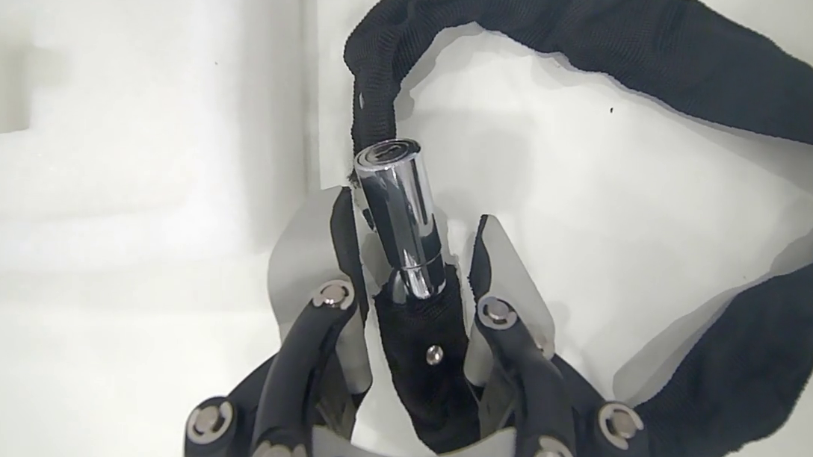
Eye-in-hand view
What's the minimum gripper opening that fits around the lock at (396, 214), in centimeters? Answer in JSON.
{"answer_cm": 1.7}
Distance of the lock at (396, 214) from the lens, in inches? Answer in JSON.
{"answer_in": 3.8}
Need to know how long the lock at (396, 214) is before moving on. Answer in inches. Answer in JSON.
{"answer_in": 1.9}
